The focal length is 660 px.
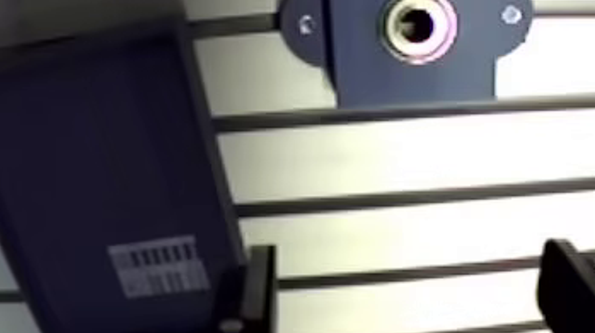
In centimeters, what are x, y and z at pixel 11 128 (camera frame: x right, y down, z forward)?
(-14.9, -2.0, 31.8)

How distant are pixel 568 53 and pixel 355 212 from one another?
5.51 inches

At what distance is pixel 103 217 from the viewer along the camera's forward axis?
0.34m

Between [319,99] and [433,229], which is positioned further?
[433,229]

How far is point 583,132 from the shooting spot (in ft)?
1.07

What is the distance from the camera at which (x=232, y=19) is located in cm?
30.9

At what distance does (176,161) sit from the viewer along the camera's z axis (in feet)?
1.08

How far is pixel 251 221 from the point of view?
0.35m

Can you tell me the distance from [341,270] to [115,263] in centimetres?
12.7

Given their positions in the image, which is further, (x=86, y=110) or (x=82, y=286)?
(x=82, y=286)

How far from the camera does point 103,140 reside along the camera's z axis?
0.32m

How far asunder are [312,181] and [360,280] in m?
0.07

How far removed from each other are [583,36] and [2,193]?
317 millimetres

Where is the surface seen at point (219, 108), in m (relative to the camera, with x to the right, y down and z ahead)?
(-0.039, -0.029, 0.322)

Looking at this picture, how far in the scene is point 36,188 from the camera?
1.093 ft

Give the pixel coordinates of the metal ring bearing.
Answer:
(399, 24)

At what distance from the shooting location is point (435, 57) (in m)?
0.28
